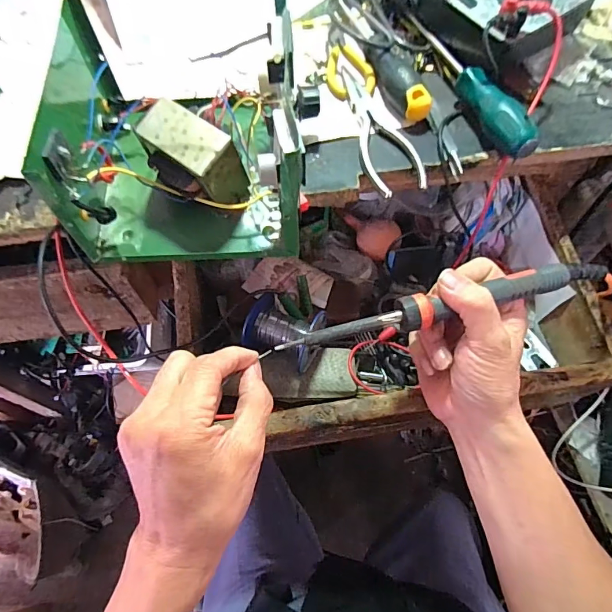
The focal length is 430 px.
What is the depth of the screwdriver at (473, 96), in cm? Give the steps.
Edges: (414, 17), (503, 157)
Actual size across the view ~ 14.2 cm
Size in pixels = sqrt((503 - 414)**2 + (157 - 17)**2) = 166 px
Depth = focal length * actual size / size in pixels = 430 * 14.2 / 166 = 36.8 cm
